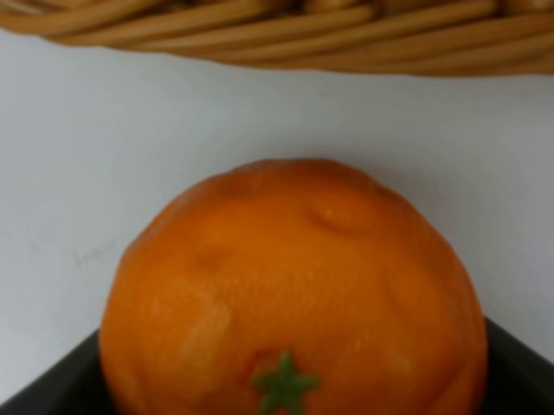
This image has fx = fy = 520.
[request] Please report the distance between the lens and the orange mandarin @ [294, 295]. Give it in mm. Reply in plain English.
[reply] The distance between the lens and the orange mandarin @ [294, 295] is 80 millimetres.
[request] Please report the distance between the lens and point [192, 373]. Give it in mm. Reply in plain English.
[reply] The distance between the lens and point [192, 373] is 79 millimetres.
[request] Please report the distance between the lens and point [32, 251]. Give it in mm. Reply in plain English.
[reply] The distance between the lens and point [32, 251] is 142 millimetres.
[request] Please report the distance between the lens and point [489, 132]. Give it in mm. Reply in plain English.
[reply] The distance between the lens and point [489, 132] is 142 millimetres.
[request] Please report the distance between the lens and point [25, 75]. Give it in mm. Reply in plain English.
[reply] The distance between the lens and point [25, 75] is 147 millimetres.
[request] Please report the distance between the lens and point [254, 124]. Give it in mm. Reply in plain English.
[reply] The distance between the lens and point [254, 124] is 144 millimetres.
